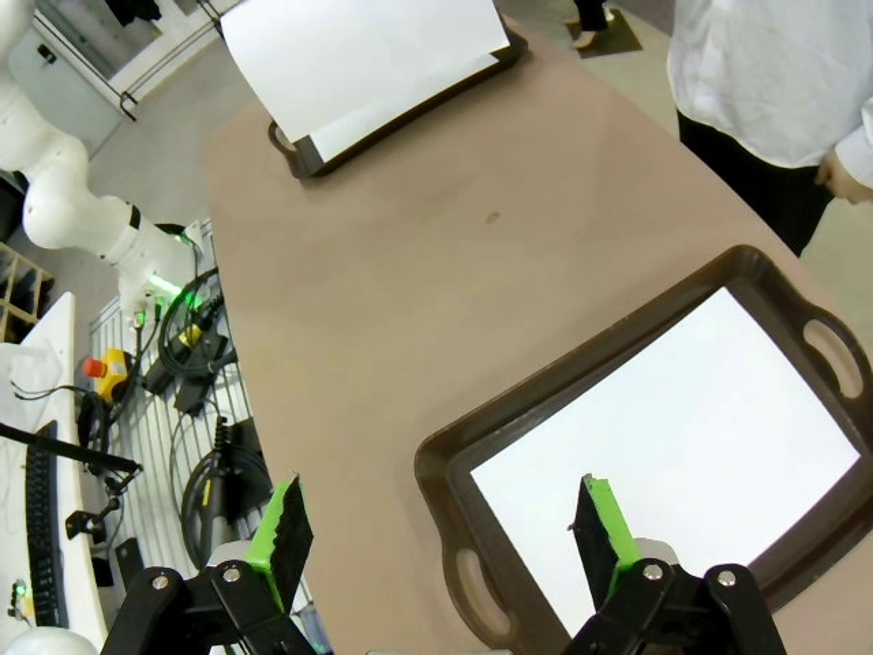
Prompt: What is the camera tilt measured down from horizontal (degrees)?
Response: 59

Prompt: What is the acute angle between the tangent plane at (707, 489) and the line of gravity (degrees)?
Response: 89

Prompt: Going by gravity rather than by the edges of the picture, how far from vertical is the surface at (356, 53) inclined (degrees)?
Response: 16

